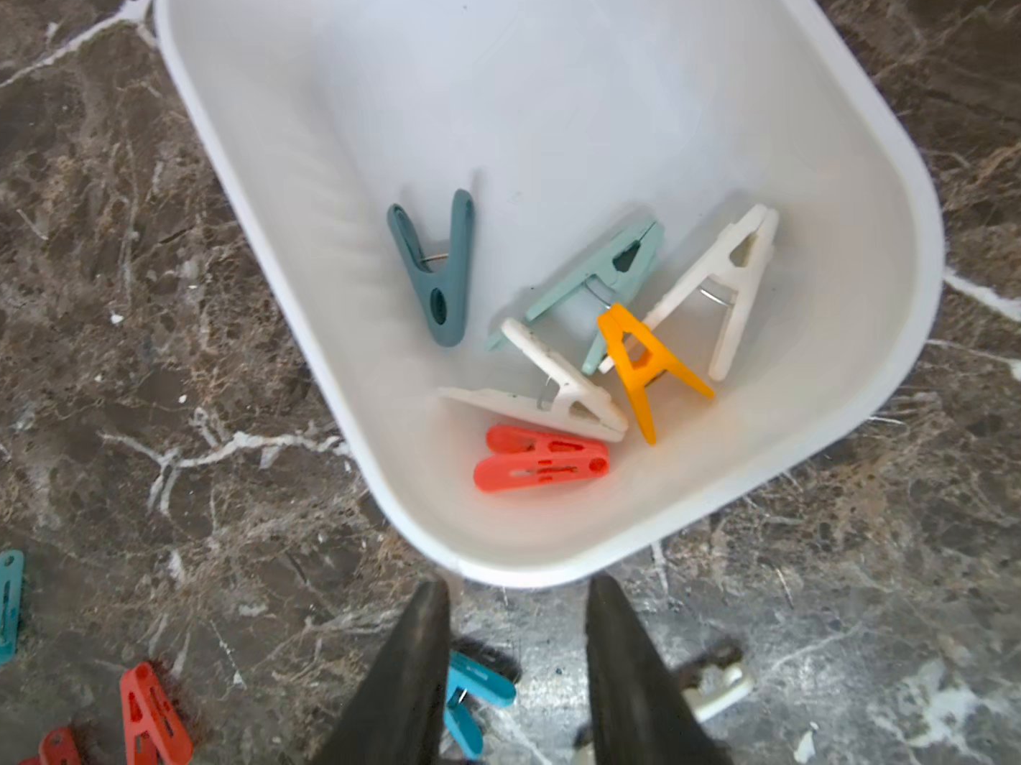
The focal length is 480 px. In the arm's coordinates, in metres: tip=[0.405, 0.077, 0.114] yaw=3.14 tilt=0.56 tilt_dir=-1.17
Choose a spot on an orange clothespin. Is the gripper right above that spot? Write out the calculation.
Orange clothespin: at (534, 457)
Where the gripper would land: (557, 524)
Offset right in the picture ≈ -0.012 m
Offset up in the picture ≈ 0.013 m
Picture right, in the arm's axes = (cos(yaw), sin(yaw)) = (cos(3.14), sin(3.14)) = (-1.000, 0.002)
Picture up, in the arm's axes = (-sin(yaw), cos(yaw)) = (-0.002, -1.000)
Move = offset right * picture right + offset up * picture up = -0.012 * (-1.000, 0.002) + 0.013 * (-0.002, -1.000) = (0.012, -0.013) m
Goal = tip + move = (0.405, 0.077) + (0.012, -0.013) = (0.417, 0.064) m
Distance to move = sqrt(0.012^2 + (-0.013)^2) = 0.018 m
Lined up (within 0.02 m)? 0.018 < 0.02, so yes
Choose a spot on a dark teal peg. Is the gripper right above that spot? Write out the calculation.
Dark teal peg: at (443, 287)
Where the gripper would land: (557, 524)
Offset right in the picture ≈ -0.051 m
Offset up in the picture ≈ 0.072 m
Picture right, in the arm's axes = (cos(yaw), sin(yaw)) = (cos(3.14), sin(3.14)) = (-1.000, 0.002)
Picture up, in the arm's axes = (-sin(yaw), cos(yaw)) = (-0.002, -1.000)
Move = offset right * picture right + offset up * picture up = -0.051 * (-1.000, 0.002) + 0.072 * (-0.002, -1.000) = (0.051, -0.072) m
Goal = tip + move = (0.405, 0.077) + (0.051, -0.072) = (0.456, 0.005) m
Distance to move = sqrt(0.051^2 + (-0.072)^2) = 0.088 m
Lined up (within 0.02 m)? 0.088 >= 0.02, so no
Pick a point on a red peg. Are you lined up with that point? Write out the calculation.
Red peg: at (156, 736)
Where the gripper would land: (557, 524)
Offset right in the picture ≈ -0.199 m
Offset up in the picture ≈ -0.122 m
Picture right, in the arm's axes = (cos(yaw), sin(yaw)) = (cos(3.14), sin(3.14)) = (-1.000, 0.002)
Picture up, in the arm's axes = (-sin(yaw), cos(yaw)) = (-0.002, -1.000)
Move = offset right * picture right + offset up * picture up = -0.199 * (-1.000, 0.002) + (-0.122) * (-0.002, -1.000) = (0.199, 0.122) m
Goal = tip + move = (0.405, 0.077) + (0.199, 0.122) = (0.604, 0.199) m
Distance to move = sqrt(0.199^2 + 0.122^2) = 0.233 m
Lined up (within 0.02 m)? 0.233 >= 0.02, so no
